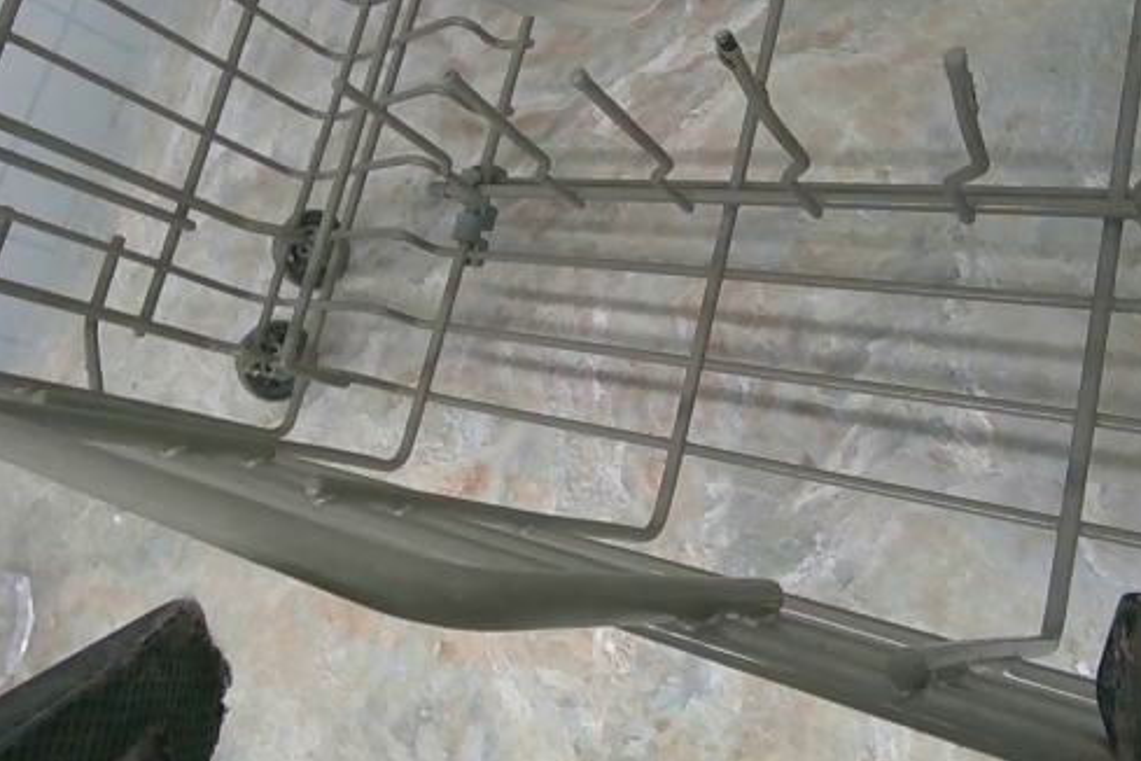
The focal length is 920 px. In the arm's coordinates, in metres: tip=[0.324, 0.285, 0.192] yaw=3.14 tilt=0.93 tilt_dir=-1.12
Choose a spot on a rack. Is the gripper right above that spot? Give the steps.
Rack: at (733, 194)
Spot straight below the gripper: (764, 650)
Offset right in the image ≈ -0.056 m
Offset up in the image ≈ 0.135 m
Image right, in the arm's axes = (cos(yaw), sin(yaw)) = (cos(3.14), sin(3.14)) = (-1.000, 0.002)
Image up, in the arm's axes = (-sin(yaw), cos(yaw)) = (-0.002, -1.000)
Move = offset right × image right + offset up × image up = -0.056 × (-1.000, 0.002) + 0.135 × (-0.002, -1.000) = (0.056, -0.135) m
Goal = tip + move = (0.324, 0.285) + (0.056, -0.135) = (0.380, 0.150) m
Distance to move = √(0.056² + (-0.135)²) = 0.146 m
Lined up (within 0.02 m)? 0.146 ≥ 0.02, so no
